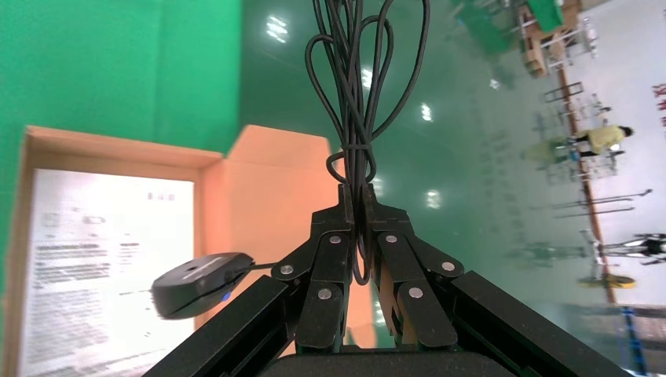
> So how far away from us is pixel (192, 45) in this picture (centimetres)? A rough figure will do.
It's about 46 centimetres away.
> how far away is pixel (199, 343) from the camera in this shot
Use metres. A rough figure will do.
0.08 metres, roughly.
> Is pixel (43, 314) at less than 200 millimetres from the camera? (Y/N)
N
